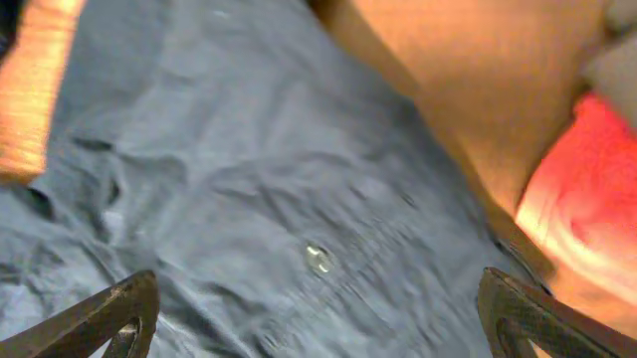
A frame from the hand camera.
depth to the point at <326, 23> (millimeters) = 247
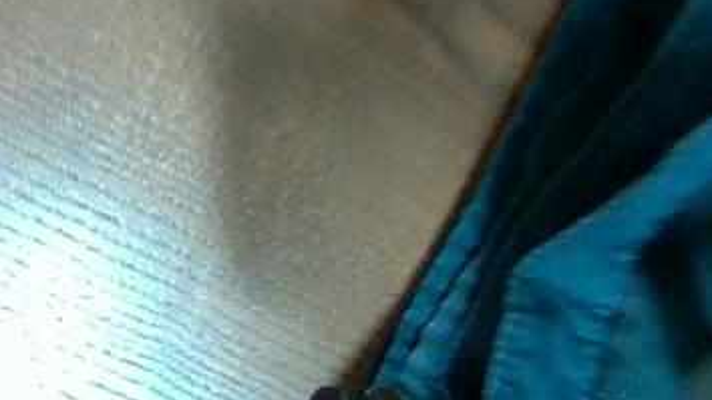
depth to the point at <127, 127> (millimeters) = 170
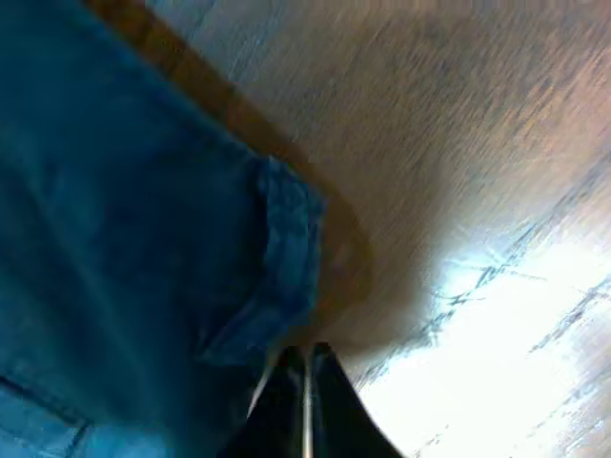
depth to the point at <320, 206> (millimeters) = 90
